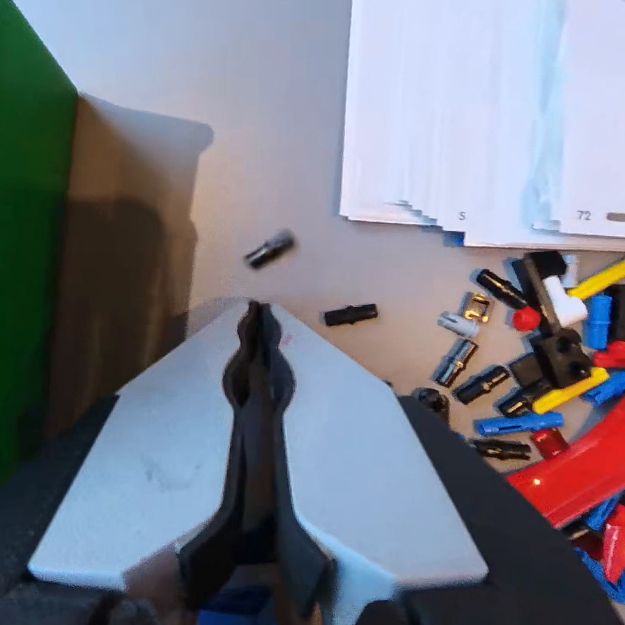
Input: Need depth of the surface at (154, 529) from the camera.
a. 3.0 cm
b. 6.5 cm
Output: b
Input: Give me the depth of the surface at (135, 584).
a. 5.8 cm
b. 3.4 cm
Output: a
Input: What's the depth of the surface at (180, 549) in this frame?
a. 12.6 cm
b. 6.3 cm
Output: b
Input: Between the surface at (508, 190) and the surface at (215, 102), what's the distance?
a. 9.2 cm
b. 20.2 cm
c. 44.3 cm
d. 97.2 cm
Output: a
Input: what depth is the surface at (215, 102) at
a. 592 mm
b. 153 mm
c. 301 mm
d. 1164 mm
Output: b
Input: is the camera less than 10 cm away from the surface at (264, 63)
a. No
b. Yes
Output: a
